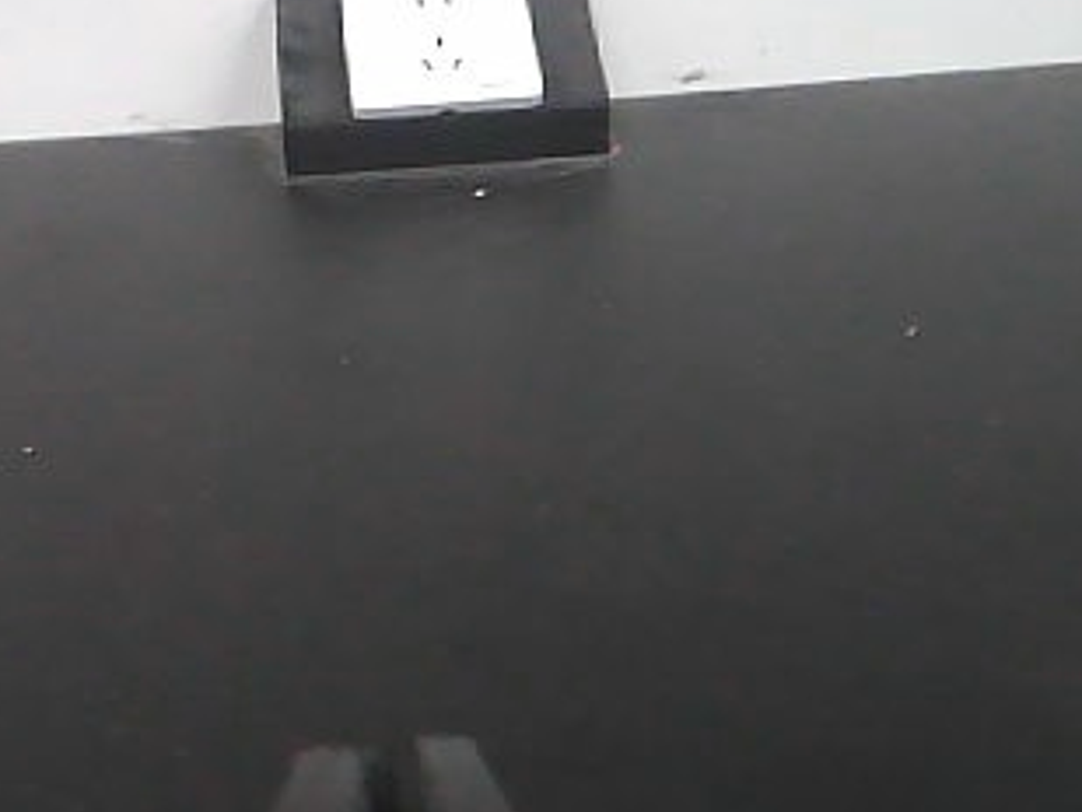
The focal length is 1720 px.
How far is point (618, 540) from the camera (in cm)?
46.2
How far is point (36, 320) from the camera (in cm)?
63.0
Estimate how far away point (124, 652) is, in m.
0.43
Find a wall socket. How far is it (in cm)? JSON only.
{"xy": [439, 40], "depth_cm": 77.3}
